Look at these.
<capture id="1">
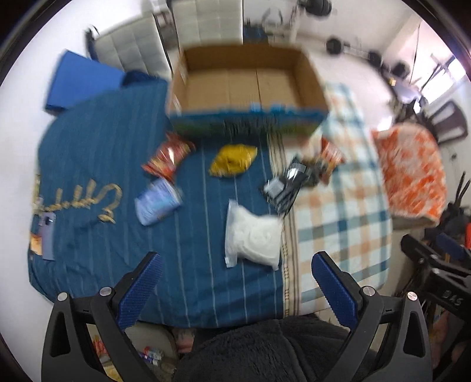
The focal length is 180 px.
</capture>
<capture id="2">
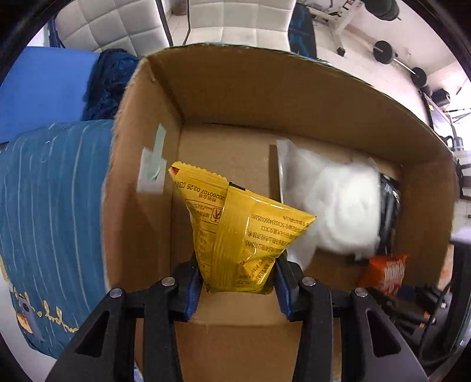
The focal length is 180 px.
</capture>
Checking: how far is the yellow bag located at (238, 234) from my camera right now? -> About 82 mm.
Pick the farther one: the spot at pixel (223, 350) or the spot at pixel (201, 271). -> The spot at pixel (223, 350).
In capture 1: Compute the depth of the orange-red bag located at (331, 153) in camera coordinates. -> About 371 mm.
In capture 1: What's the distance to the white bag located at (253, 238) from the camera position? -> About 336 mm.
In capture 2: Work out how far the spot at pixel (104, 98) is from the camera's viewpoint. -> About 380 mm.
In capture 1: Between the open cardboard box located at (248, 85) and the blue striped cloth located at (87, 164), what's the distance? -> About 468 mm.
